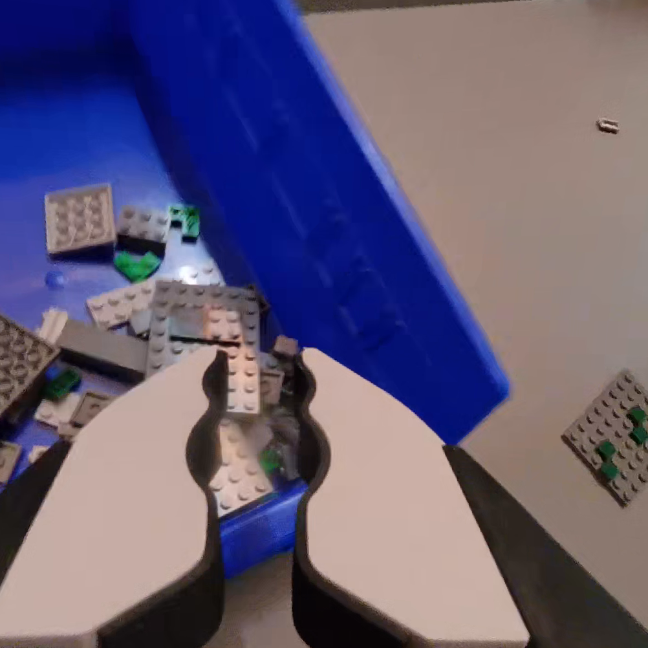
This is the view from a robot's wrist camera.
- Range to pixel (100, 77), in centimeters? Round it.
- 29 cm.
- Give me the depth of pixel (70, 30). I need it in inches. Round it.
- 11 in.
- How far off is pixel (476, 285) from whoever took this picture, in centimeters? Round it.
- 32 cm.
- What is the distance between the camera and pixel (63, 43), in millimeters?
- 289 mm.
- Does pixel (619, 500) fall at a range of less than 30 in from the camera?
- Yep.
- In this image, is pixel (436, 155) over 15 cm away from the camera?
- Yep.
